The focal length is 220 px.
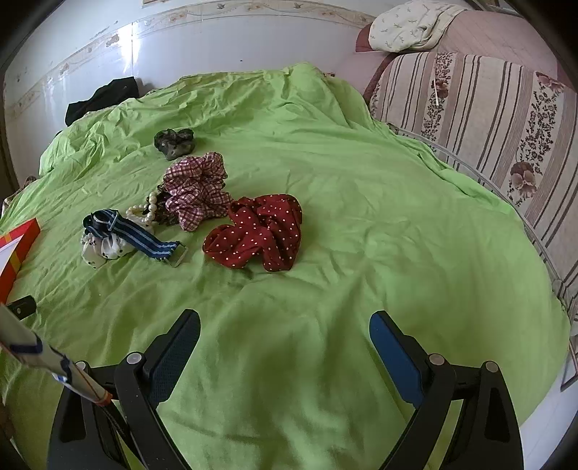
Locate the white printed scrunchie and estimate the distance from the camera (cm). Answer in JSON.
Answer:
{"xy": [103, 249], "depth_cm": 18.2}

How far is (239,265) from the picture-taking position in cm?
17.0

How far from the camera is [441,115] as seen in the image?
0.319 metres

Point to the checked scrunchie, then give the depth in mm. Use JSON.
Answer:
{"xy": [195, 195], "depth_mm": 198}

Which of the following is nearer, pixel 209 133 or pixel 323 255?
pixel 323 255

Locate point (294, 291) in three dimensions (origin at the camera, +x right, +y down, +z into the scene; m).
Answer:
(0.006, 0.030, 0.159)

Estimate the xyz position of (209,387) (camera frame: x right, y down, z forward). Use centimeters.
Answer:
(-4.2, 7.6, 10.0)

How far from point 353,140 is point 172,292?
1.419ft

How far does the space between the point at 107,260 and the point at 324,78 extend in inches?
24.61

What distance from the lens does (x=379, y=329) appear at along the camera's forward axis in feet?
0.317

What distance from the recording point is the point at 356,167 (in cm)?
32.9

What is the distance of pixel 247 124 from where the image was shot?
0.493 meters

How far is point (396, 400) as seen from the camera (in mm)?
95

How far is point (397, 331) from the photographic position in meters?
0.086

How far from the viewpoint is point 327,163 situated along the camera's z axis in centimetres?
34.2

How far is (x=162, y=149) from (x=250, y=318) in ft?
1.407

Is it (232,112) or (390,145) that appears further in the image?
(232,112)

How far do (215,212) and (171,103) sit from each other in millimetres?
465

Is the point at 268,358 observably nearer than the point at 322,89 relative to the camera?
Yes
